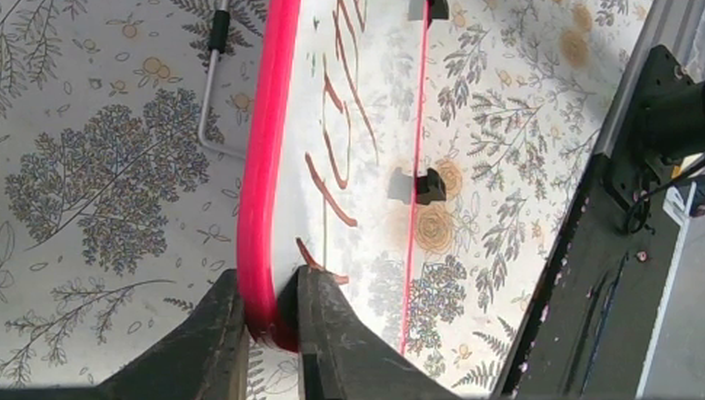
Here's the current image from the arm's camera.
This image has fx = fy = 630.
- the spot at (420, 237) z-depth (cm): 45.2
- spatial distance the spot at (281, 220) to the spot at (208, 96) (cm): 27.0
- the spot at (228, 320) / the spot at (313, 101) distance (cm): 6.8
